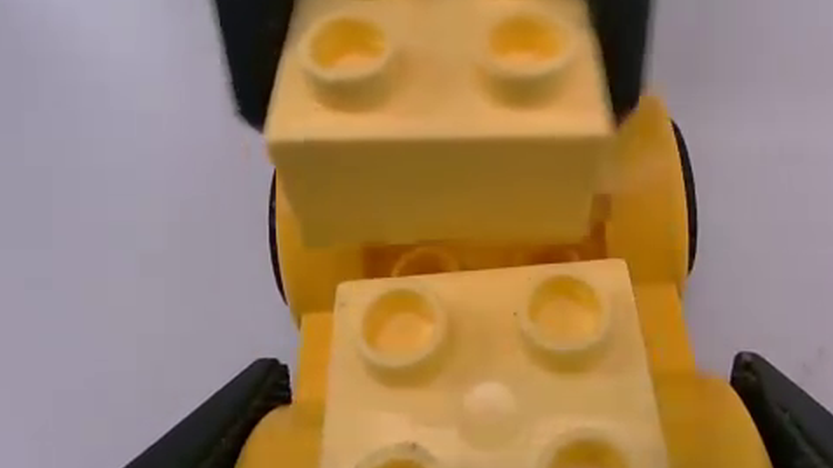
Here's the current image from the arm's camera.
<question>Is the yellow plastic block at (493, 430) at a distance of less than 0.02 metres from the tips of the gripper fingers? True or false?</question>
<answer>False.</answer>
